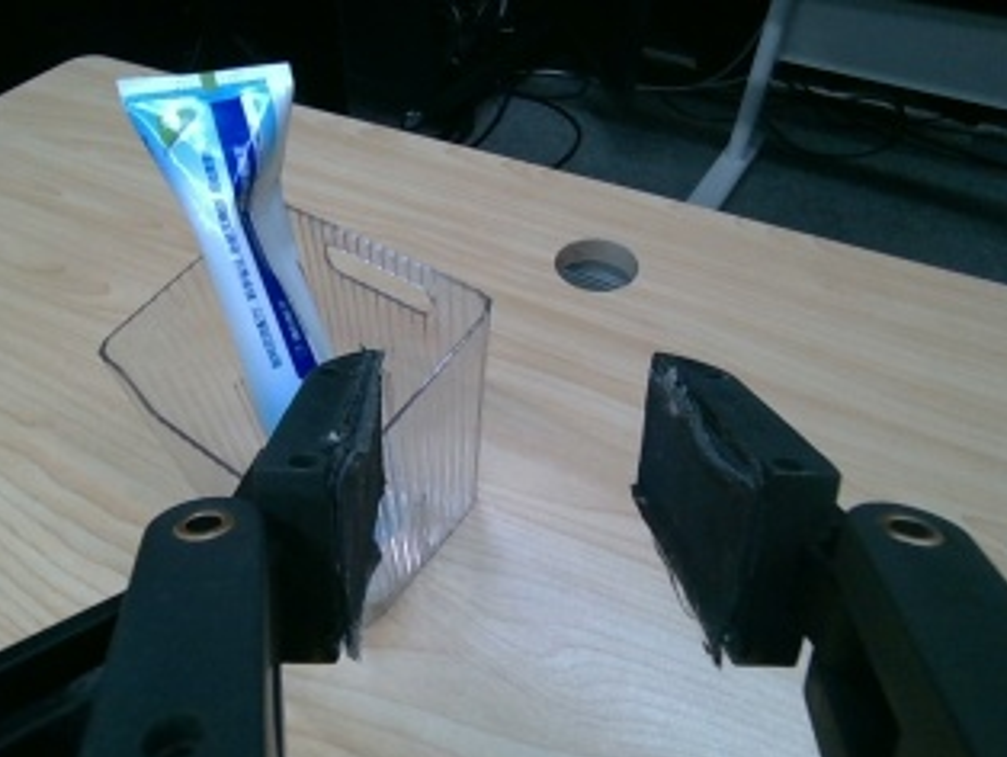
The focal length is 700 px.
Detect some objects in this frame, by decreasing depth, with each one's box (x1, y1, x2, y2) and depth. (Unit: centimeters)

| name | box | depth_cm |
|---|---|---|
| clear plastic container | [99, 208, 491, 622] | 26.5 |
| blue white toothpaste tube | [119, 64, 330, 433] | 23.4 |

